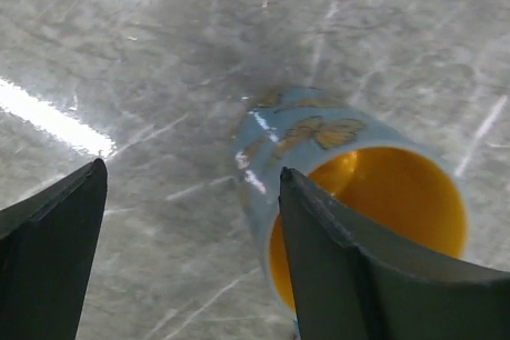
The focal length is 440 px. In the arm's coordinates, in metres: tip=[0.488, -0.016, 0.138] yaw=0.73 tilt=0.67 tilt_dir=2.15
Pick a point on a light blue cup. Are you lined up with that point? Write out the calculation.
Light blue cup: at (345, 177)
Where the gripper would land, going straight down: (179, 108)
Gap right in the picture ≈ 0.099 m
Gap up in the picture ≈ -0.039 m
Picture right, in the arm's axes = (cos(yaw), sin(yaw)) = (cos(0.73), sin(0.73)) = (0.745, 0.667)
Picture up, in the arm's axes = (-sin(yaw), cos(yaw)) = (-0.667, 0.745)
Move = gap right × picture right + gap up × picture up = 0.099 × (0.745, 0.667) + (-0.039) × (-0.667, 0.745) = (0.100, 0.037) m
Goal = tip + move = (0.488, -0.016) + (0.100, 0.037) = (0.588, 0.021) m
Distance to move = √(0.100² + 0.037²) = 0.107 m
Lined up (within 0.02 m)? 0.107 ≥ 0.02, so no
